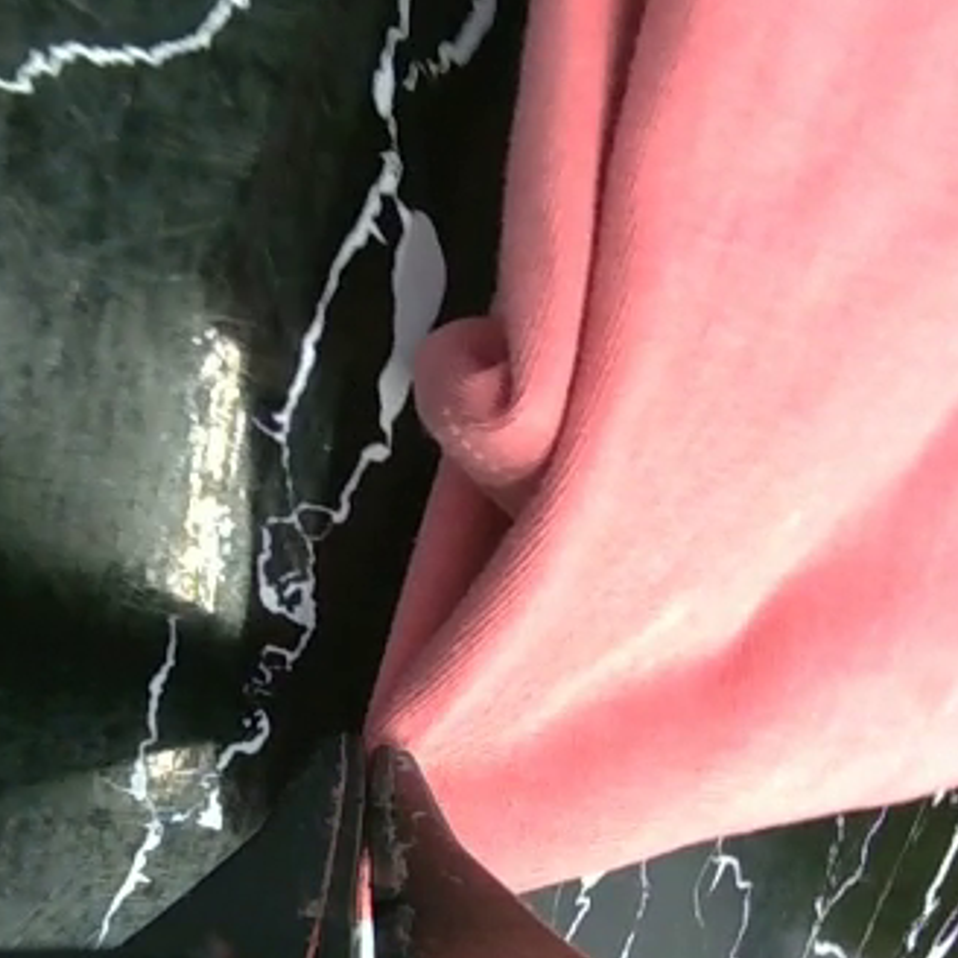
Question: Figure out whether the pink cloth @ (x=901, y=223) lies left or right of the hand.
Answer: right

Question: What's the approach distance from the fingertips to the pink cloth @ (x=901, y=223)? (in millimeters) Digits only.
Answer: 72

